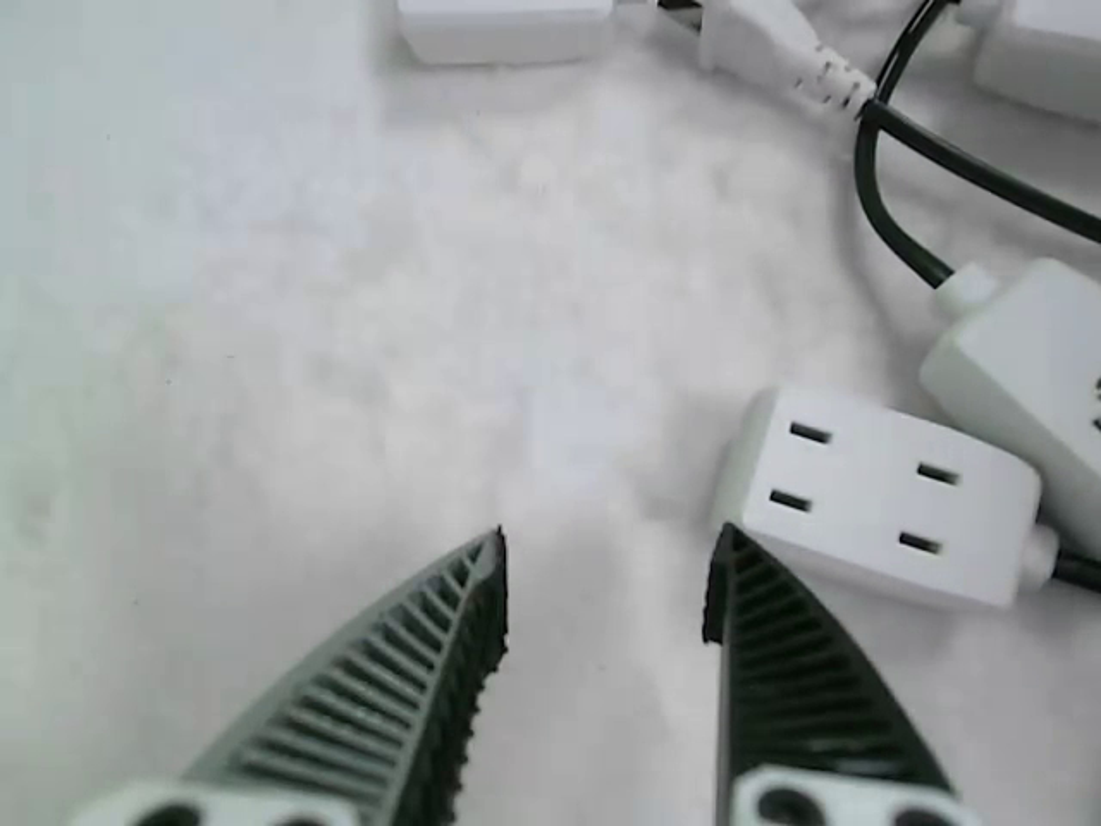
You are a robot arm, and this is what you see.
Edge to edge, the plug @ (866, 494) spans 3.0 centimeters.
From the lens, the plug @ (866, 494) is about 12.9 centimeters away.
